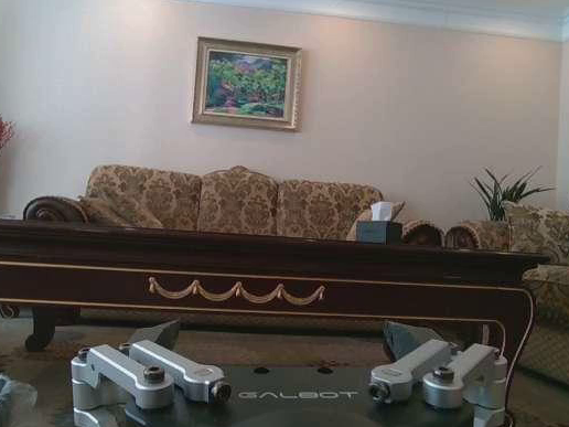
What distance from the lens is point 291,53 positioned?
3341mm

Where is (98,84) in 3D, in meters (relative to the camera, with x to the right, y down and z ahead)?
(-1.364, -0.947, 3.125)

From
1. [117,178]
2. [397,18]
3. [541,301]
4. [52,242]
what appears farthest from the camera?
[397,18]

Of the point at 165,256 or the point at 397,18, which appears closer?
the point at 165,256

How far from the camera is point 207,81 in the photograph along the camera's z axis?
3240 millimetres

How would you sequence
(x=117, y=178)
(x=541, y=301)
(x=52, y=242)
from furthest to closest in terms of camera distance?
(x=117, y=178), (x=541, y=301), (x=52, y=242)

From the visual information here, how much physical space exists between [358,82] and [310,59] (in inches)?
16.35

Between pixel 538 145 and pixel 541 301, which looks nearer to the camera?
pixel 541 301

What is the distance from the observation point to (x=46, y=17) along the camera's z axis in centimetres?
310.2

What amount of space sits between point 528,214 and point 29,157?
3157 mm

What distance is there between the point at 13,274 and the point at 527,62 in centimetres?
398.1

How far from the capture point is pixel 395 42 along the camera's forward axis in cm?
348.8

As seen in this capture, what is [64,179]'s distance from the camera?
3.04m

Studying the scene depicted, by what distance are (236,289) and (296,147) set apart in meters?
2.33

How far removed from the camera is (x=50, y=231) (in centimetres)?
100.7

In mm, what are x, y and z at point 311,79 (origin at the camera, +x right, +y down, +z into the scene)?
(202, -1021, 3364)

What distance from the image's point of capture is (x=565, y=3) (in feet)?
11.65

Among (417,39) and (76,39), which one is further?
(417,39)

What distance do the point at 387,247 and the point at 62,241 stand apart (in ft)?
2.68

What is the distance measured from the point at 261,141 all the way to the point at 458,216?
1.62m

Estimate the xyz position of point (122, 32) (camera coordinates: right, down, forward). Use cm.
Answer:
(-119.9, -134.2, 317.9)

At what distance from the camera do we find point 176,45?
3232 mm

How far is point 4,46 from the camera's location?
9.972 feet
